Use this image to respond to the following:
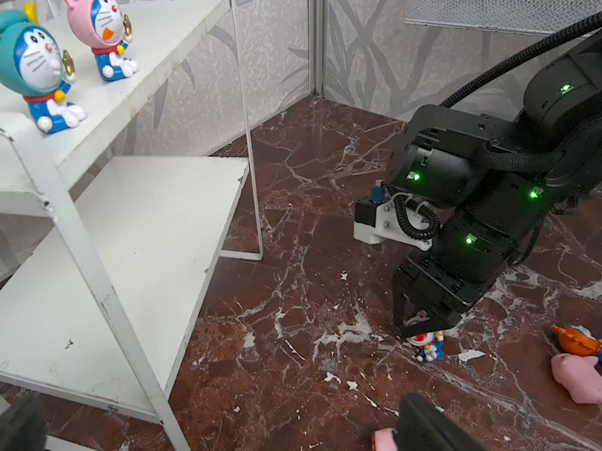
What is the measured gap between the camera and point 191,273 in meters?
0.31

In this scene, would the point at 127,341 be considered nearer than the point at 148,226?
Yes

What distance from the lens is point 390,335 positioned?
465 millimetres

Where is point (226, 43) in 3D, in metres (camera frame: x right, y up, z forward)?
(-0.158, 0.357, 0.725)

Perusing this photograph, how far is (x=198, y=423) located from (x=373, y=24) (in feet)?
2.63

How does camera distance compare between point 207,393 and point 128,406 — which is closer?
point 128,406

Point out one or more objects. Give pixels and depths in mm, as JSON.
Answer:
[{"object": "white-hat figurine", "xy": [427, 342], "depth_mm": 452}]

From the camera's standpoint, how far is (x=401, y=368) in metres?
0.44

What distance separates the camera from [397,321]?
1.430 ft

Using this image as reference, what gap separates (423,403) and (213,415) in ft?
1.16

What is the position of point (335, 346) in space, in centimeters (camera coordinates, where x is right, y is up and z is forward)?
(3.4, -13.3, 45.1)

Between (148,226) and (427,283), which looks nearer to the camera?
(148,226)

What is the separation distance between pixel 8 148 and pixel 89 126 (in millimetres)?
36

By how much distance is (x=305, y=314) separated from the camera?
0.48 meters

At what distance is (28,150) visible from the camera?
10.6cm

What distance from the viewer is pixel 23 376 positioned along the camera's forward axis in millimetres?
239

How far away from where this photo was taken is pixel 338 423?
0.39 metres

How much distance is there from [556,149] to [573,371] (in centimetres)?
23.3
